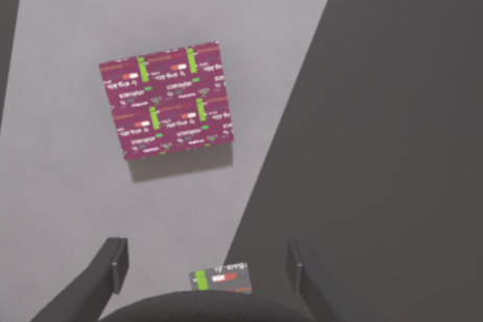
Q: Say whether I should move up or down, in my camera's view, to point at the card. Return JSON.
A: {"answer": "down"}
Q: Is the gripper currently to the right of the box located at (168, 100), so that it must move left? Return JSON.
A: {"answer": true}
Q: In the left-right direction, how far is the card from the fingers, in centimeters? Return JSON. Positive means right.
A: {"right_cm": 1.8}
